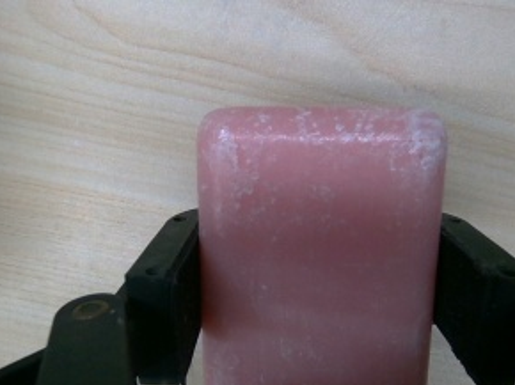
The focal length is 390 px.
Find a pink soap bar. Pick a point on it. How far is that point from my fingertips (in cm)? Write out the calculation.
Where the fingertips would meet: pixel (310, 235), depth ≈ 11.2 cm
Pink soap bar: pixel (320, 176), depth ≈ 6.7 cm
Ahead = object depth - fingertip depth = 6.7 - 11.2 = -4.5 cm
Right of the fingertips ≈ -0.2 cm
Down from the fingertips ≈ -1.3 cm
Distance = √(ahead² + right² + down²) = √((-4.5)² + (-0.2)² + (-1.3)²) = 4.7 cm
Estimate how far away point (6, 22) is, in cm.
12.5
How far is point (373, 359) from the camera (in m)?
0.07
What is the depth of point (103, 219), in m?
0.13
